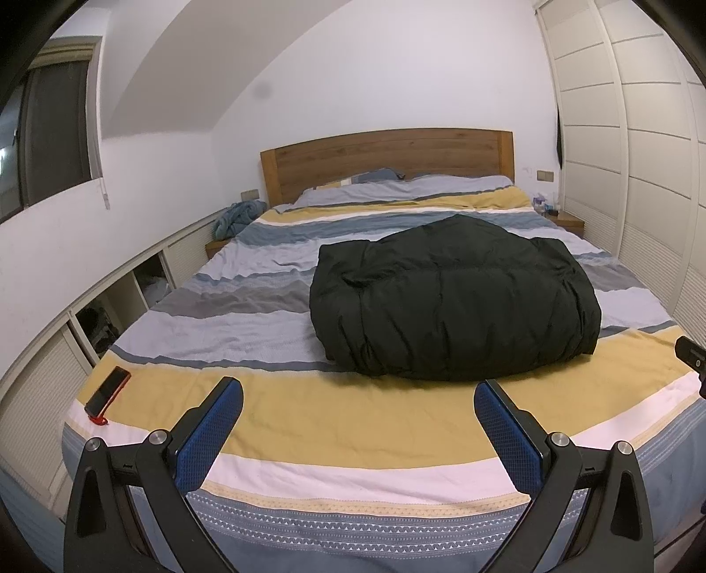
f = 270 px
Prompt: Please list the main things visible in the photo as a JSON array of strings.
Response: ["bed", "headboard", "striped bedding", "dark puffy garment", "phone", "window", "wardrobe", "bedside tables", "shelves", "gripper jaws"]

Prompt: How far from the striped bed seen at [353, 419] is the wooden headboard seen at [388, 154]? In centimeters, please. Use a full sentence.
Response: The wooden headboard seen at [388, 154] and the striped bed seen at [353, 419] are 168 cm apart.

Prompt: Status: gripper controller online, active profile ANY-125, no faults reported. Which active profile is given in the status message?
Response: ANY-125

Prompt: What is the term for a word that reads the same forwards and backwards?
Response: A palindrome

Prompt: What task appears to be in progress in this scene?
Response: Folding a padded jacket

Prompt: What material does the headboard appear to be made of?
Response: The headboard appears to be made of wood.

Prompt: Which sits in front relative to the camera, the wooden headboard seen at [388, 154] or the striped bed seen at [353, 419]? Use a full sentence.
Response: Of the wooden headboard seen at [388, 154] and the striped bed seen at [353, 419], the shallower in depth is the striped bed.

